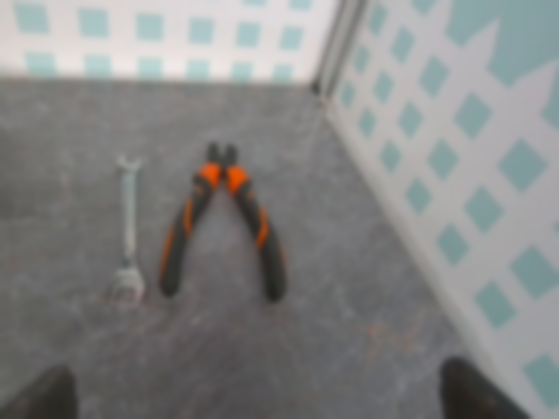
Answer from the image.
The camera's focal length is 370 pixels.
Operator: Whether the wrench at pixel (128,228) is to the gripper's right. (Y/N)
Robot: N
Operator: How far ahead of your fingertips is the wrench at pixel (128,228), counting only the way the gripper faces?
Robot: 7.0 inches
